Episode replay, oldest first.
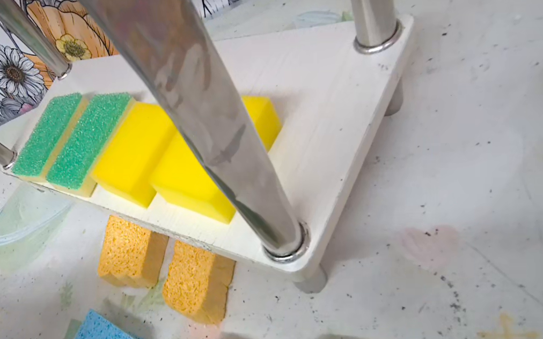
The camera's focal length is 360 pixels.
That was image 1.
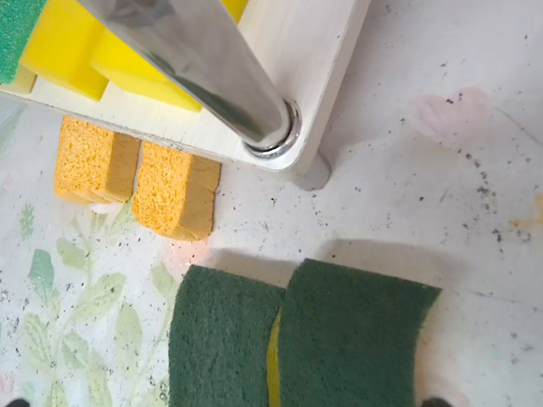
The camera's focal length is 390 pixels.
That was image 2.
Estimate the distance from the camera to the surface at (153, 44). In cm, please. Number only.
11.1
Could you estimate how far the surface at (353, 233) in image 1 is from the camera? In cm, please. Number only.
30.2
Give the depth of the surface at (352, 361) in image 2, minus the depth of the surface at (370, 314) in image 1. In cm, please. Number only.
-7.4
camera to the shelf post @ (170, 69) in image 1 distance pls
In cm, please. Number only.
12.9
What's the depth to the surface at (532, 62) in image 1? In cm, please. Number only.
33.8
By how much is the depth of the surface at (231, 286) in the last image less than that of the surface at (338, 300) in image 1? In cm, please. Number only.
4.8
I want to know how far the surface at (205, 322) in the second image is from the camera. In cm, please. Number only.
22.7
